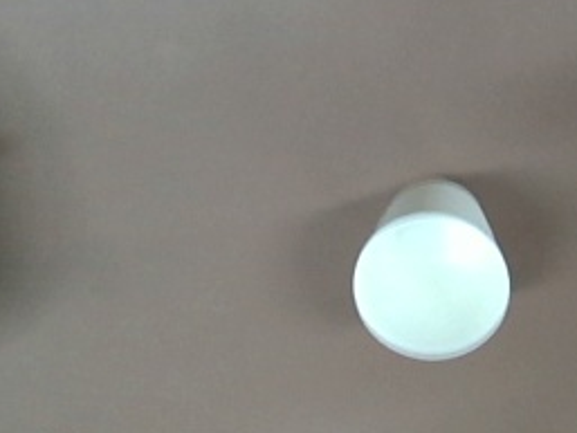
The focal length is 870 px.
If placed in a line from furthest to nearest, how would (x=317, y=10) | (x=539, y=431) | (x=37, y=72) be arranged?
(x=539, y=431), (x=37, y=72), (x=317, y=10)

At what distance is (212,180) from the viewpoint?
1.700 ft

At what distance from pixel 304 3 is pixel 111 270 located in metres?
0.204

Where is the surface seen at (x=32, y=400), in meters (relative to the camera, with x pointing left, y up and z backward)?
(0.163, -0.118, -0.594)

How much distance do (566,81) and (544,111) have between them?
2.0cm

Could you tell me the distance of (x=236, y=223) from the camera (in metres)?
0.526

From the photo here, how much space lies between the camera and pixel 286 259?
20.84 inches

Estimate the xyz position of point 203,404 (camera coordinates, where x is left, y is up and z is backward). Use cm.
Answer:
(5.3, -12.0, -57.6)

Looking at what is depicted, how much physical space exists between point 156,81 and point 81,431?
0.244 m

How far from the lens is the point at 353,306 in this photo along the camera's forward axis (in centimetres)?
53.6

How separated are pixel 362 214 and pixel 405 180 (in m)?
0.033

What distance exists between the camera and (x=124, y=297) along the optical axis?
555 mm

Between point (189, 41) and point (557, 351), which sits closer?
point (189, 41)

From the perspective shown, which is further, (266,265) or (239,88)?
(266,265)

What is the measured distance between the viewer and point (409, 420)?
0.557 m

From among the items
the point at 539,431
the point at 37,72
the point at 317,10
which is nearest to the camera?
the point at 317,10

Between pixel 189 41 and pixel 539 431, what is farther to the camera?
pixel 539 431

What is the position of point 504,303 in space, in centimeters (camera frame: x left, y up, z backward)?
(-10.6, -4.3, -42.2)

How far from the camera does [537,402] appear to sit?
1.766 ft

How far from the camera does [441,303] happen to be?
42.8 cm

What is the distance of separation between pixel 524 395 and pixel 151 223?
252 mm

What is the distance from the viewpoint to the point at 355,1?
1.528 feet

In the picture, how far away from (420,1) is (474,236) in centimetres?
13.6
